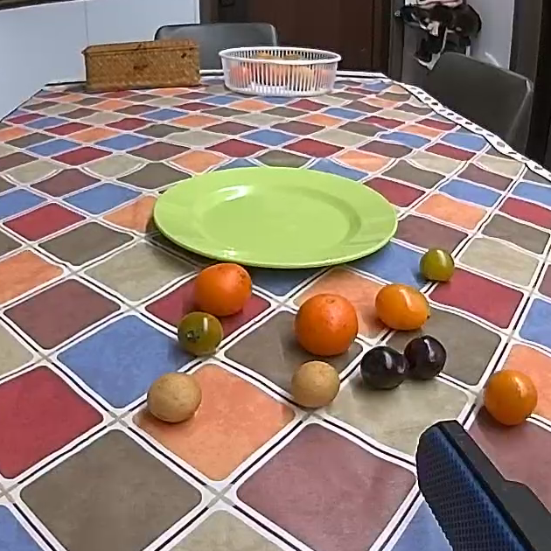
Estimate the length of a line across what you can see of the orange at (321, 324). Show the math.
Physical span ≈ 3.9 cm
Edge pixels: (295, 324), (358, 324)
Span in pixels = 358 − 295 = 63 px
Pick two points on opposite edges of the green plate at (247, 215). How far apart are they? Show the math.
Physical span ≈ 21.6 cm
Edge pixels: (154, 209), (396, 226)
Span in pixels = √((396 − 154)² + (226 − 209)²) = 243 px
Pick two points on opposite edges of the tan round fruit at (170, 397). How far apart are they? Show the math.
Physical span ≈ 2.8 cm
Edge pixels: (147, 397), (201, 397)
Span in pixels = 201 − 147 = 54 px
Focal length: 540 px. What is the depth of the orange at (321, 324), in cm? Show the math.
Distance = focal length × physical span ÷ span in pixels = 540 × 3.9 ÷ 63 = 33.4 cm
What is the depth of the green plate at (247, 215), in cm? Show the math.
Distance = focal length × physical span ÷ span in pixels = 540 × 21.6 ÷ 243 = 48.0 cm
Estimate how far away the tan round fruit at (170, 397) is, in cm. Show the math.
Distance = focal length × physical span ÷ span in pixels = 540 × 2.8 ÷ 54 = 28.0 cm
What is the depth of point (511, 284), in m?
0.39
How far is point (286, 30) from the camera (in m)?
2.43
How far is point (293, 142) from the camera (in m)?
0.73
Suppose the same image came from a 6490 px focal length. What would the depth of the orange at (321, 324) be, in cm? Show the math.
Distance = focal length × physical span ÷ span in pixels = 6490 × 3.9 ÷ 63 = 401.8 cm
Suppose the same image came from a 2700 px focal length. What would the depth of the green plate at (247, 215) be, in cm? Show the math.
Distance = focal length × physical span ÷ span in pixels = 2700 × 21.6 ÷ 243 = 240.0 cm
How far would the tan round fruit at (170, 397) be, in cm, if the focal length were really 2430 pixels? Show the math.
Distance = focal length × physical span ÷ span in pixels = 2430 × 2.8 ÷ 54 = 126.0 cm
